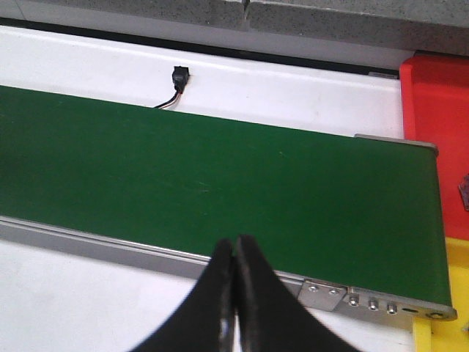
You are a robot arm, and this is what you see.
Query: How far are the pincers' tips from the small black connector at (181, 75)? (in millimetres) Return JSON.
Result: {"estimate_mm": 416}
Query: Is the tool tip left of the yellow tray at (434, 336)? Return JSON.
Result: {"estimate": true}
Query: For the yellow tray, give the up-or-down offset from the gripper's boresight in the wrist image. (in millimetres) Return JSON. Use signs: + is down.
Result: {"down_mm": 179}
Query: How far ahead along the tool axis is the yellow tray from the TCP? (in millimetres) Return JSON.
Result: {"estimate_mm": 149}
